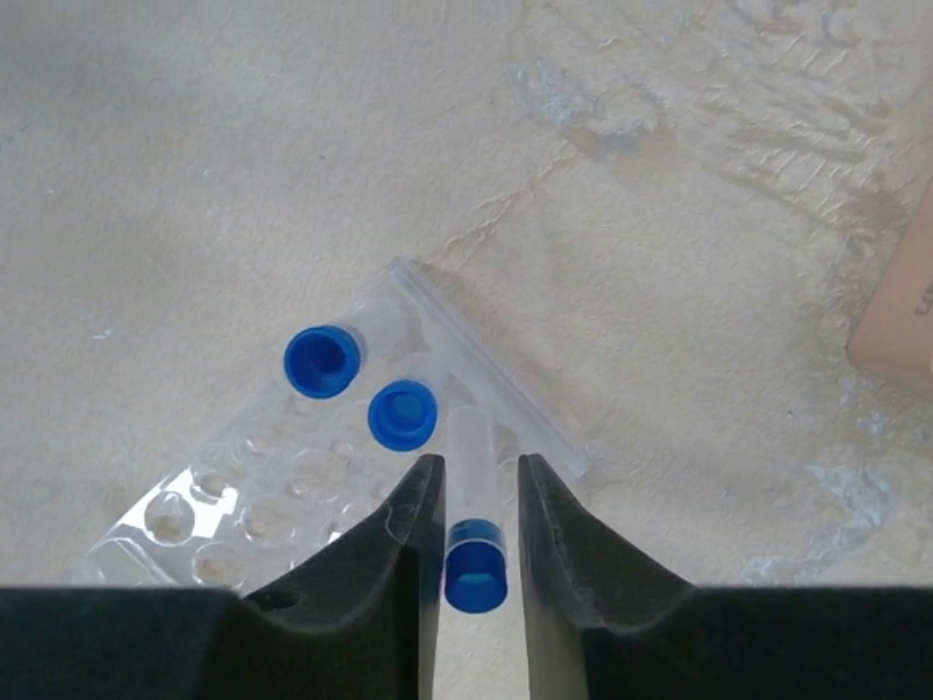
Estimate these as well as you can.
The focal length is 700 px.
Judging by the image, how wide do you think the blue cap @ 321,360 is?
1.4 centimetres
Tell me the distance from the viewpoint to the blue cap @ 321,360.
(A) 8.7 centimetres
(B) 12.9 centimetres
(B)
